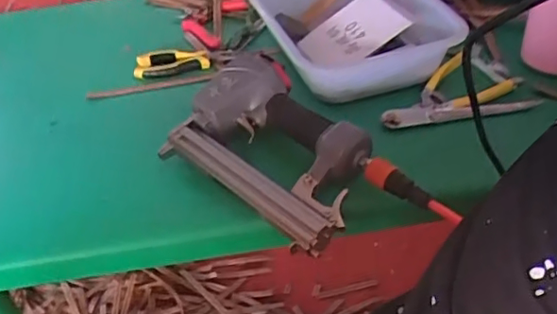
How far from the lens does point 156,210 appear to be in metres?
0.569

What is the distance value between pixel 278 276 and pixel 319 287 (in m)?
0.073

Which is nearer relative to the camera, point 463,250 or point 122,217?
point 463,250

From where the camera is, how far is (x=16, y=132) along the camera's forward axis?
0.693 metres

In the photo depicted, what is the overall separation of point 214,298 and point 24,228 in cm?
49.9

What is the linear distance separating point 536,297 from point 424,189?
0.291m

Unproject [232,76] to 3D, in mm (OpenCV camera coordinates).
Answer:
(-47, -83, 601)

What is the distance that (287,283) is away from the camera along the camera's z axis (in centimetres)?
101.9

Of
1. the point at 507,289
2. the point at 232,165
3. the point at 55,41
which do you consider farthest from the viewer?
the point at 55,41

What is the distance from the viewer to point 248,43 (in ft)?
2.463

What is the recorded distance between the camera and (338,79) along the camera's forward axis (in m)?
0.606

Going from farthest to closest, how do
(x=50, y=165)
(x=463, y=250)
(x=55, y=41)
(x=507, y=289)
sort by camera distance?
(x=55, y=41) → (x=50, y=165) → (x=463, y=250) → (x=507, y=289)

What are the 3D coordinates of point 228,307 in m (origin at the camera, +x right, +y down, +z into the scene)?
(-0.085, 0.259, 1.010)

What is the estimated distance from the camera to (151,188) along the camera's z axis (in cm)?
58.7

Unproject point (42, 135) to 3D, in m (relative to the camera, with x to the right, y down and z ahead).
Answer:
(-0.271, -0.024, 0.675)

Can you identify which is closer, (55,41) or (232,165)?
(232,165)

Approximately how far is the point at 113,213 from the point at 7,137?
0.706ft

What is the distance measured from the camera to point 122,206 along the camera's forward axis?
574mm

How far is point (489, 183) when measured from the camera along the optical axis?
0.534m

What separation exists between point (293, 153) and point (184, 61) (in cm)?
22.3

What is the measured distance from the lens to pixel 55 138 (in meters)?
0.674

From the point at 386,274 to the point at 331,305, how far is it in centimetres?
11.1

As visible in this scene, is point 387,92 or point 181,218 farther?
point 387,92
